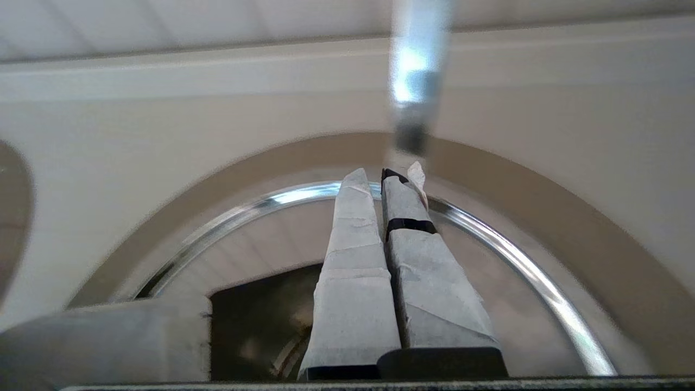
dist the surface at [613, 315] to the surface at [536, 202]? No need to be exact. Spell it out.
six centimetres
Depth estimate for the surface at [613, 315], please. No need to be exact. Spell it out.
fourteen centimetres
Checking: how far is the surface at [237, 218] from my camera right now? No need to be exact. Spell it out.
nineteen centimetres
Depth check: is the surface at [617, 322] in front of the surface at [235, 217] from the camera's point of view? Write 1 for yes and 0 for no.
1
